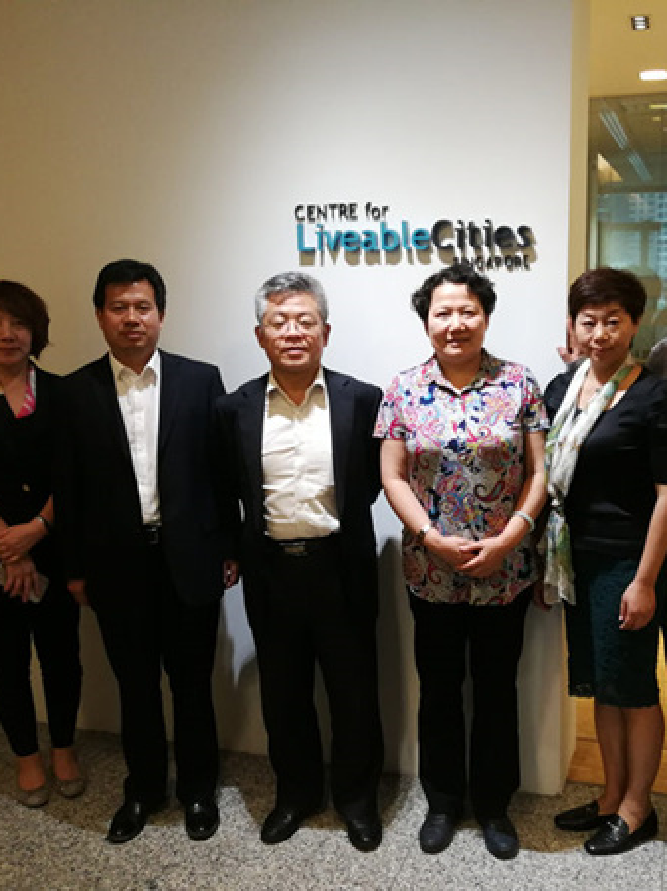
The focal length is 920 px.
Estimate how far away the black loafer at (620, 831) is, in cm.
265.8
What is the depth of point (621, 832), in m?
2.62
